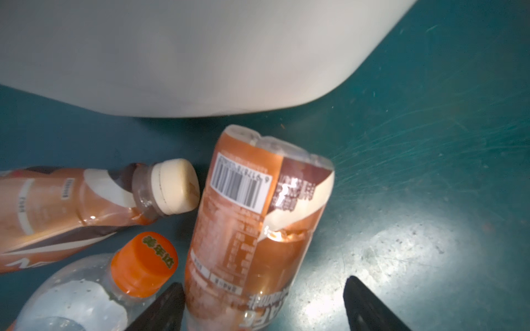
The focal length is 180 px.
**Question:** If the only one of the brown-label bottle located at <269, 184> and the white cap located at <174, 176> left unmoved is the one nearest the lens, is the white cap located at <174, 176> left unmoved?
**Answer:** no

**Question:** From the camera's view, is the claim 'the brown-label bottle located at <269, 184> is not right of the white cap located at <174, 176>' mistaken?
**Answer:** yes

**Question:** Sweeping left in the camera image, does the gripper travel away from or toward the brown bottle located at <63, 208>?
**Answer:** toward

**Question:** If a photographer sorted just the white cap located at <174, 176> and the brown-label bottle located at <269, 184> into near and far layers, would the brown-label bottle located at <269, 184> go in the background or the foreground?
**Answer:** the foreground

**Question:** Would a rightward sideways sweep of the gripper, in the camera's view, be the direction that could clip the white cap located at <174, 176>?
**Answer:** no

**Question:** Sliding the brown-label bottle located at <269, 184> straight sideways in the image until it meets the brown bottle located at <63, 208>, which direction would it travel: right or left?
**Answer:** left

